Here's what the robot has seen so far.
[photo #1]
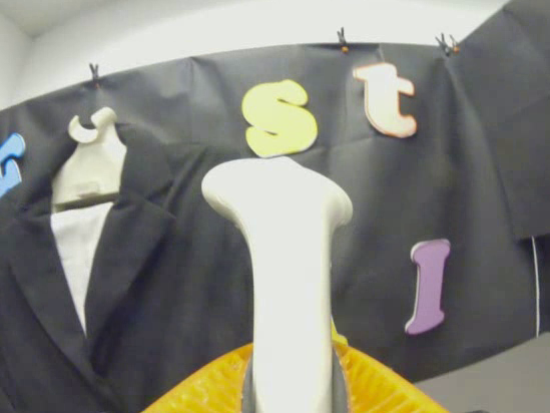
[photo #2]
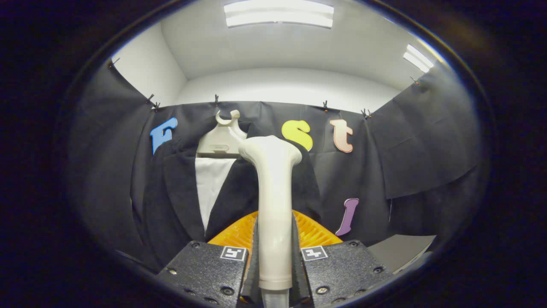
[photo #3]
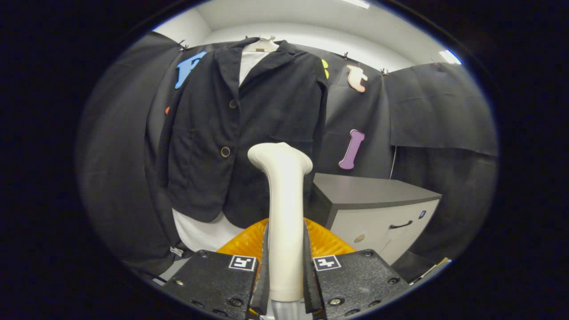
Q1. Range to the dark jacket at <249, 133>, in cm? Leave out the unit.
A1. 30.0

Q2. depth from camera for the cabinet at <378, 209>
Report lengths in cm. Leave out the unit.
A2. 27.2

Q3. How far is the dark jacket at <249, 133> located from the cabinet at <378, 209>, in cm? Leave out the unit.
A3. 35.8

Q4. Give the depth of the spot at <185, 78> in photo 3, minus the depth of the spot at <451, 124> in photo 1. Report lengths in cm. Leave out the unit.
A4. -60.2

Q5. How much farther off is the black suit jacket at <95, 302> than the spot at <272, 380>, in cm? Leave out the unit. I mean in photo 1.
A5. 17.8

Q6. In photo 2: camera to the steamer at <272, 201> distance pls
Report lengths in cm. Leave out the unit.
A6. 11.9

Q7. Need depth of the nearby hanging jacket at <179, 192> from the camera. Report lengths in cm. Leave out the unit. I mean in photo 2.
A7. 20.6

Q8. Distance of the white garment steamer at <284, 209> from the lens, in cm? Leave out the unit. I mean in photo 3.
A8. 11.8

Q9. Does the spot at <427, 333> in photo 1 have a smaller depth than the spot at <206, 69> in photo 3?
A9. No

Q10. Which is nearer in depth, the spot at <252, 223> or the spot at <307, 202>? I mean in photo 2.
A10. spot at <252, 223>

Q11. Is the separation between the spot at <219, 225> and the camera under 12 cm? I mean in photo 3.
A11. No

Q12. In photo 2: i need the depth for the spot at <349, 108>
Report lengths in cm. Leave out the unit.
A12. 117.0

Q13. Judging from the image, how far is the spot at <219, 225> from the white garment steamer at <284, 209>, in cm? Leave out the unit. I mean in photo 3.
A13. 26.3

